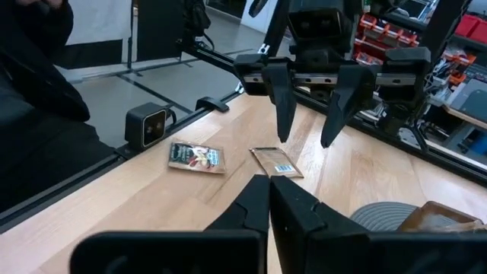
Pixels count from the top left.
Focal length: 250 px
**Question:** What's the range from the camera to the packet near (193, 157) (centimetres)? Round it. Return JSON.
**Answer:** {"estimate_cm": 34}

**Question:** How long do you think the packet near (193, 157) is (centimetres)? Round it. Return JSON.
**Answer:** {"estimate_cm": 8}

